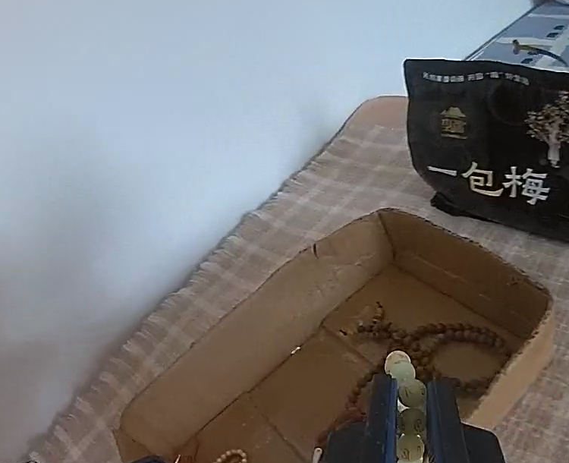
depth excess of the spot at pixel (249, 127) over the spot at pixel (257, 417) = 21.2 cm
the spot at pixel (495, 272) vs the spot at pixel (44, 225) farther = the spot at pixel (44, 225)
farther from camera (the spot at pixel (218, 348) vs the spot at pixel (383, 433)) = the spot at pixel (218, 348)
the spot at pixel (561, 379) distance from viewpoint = 24.5 cm
